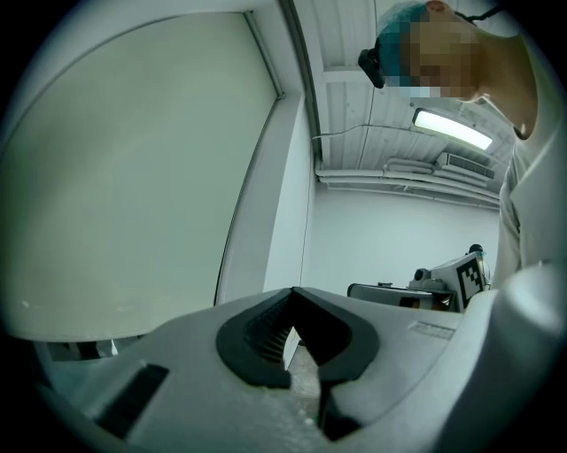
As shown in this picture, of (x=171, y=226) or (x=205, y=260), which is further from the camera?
(x=205, y=260)

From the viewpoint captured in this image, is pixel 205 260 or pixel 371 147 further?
pixel 371 147

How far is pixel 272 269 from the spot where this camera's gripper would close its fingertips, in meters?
0.456

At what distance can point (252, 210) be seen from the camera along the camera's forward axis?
23.44 inches

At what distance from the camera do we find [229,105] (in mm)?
454

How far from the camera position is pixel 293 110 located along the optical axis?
2.464ft

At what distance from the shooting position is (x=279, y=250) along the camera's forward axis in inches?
24.06

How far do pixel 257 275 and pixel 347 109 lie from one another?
5.536 feet

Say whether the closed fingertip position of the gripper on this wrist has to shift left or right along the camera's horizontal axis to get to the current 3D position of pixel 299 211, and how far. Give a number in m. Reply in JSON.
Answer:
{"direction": "right", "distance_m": 0.096}

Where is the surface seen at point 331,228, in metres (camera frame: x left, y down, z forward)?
(-0.664, 0.049, 1.863)

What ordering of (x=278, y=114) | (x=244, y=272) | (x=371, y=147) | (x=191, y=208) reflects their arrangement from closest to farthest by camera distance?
(x=191, y=208) → (x=244, y=272) → (x=278, y=114) → (x=371, y=147)

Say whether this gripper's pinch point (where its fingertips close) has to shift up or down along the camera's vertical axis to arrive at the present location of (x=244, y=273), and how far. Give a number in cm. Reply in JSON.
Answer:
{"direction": "down", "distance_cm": 14.5}

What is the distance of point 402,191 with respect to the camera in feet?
5.276

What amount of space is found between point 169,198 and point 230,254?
33.7cm

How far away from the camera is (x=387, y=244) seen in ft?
5.207

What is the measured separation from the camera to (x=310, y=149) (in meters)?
1.338

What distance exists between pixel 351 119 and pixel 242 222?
1.579m

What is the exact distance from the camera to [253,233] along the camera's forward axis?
1.822 feet

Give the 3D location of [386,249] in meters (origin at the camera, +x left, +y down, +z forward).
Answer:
(-1.393, 0.341, 1.572)

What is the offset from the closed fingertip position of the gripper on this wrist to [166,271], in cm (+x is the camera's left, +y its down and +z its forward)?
(36.4, 8.5, 20.2)

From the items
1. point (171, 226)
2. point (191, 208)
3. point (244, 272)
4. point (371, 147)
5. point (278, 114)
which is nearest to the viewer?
point (171, 226)

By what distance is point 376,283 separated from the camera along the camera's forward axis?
1492 mm

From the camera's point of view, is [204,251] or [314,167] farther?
[314,167]

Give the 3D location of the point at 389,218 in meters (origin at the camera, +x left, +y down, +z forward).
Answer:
(-1.514, -0.106, 1.665)

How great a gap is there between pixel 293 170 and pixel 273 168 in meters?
0.156

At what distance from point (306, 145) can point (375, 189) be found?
51.18 inches

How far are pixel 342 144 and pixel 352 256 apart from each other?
4.920 ft
